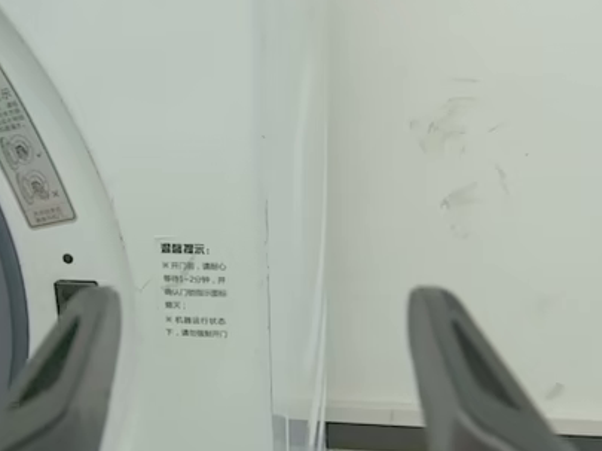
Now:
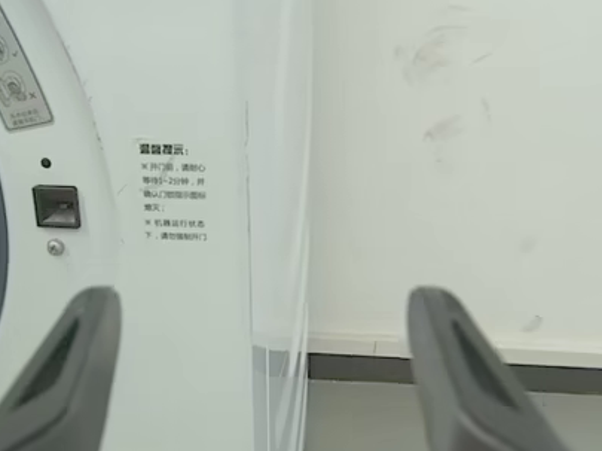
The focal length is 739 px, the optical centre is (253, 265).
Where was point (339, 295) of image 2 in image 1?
[357, 364]
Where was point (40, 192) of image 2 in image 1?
[62, 286]
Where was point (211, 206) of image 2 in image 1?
[232, 303]
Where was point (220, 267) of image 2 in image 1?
[240, 362]
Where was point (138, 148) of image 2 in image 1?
[160, 247]
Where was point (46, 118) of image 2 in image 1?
[69, 215]
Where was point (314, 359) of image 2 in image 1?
[332, 428]
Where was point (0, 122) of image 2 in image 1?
[23, 218]
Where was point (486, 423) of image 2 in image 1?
on the gripper
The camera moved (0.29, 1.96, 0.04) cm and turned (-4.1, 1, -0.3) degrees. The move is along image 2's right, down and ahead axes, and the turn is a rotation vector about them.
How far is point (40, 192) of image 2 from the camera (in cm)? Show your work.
In image 1: (62, 286)
Lens distortion: small
Without the rotation = (62, 286) rotated by (4.1, -1, 0.3) degrees = (48, 232)
Disparity in y = 232 - 192 = 40 px
Pixels from centre = 232 - 265 = -33 px
Depth = (focal length · move down - pixels from centre · move ahead) / disparity = (739 · 1.96 - (-33) · 0.04) / 40 = (1448.44 - (-1.32)) / 40 = 1449.76 / 40 = 36.2 cm
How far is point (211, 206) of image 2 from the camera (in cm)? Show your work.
In image 1: (232, 303)
Lens distortion: small
Without the rotation = (232, 303) rotated by (4.1, -1, 0.3) degrees = (219, 250)
Disparity in y = 250 - 206 = 44 px
Pixels from centre = 250 - 265 = -15 px
Depth = (focal length · move down - pixels from centre · move ahead) / disparity = (739 · 1.96 - (-15) · 0.04) / 44 = (1448.44 - (-0.6)) / 44 = 1449.04 / 44 = 32.9 cm
